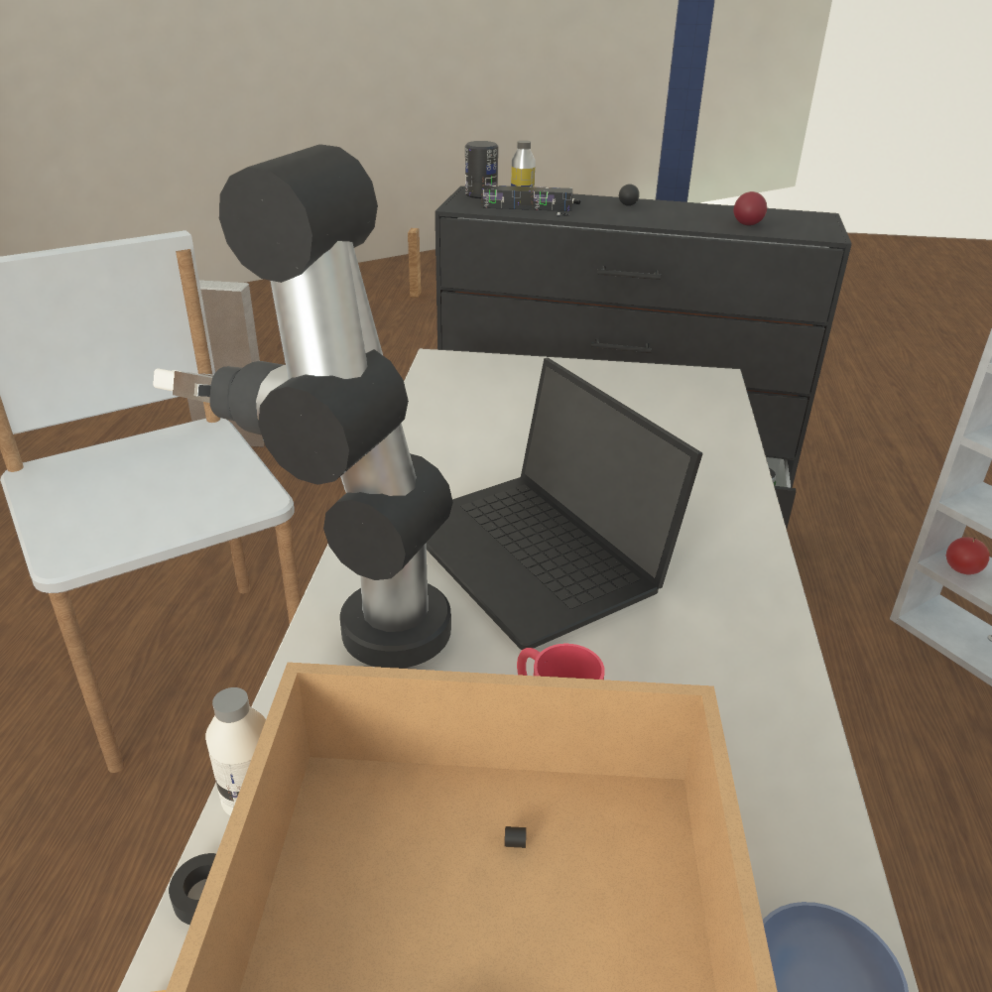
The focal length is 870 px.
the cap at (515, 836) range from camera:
78 cm
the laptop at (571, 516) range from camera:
122 cm
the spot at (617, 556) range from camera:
115 cm
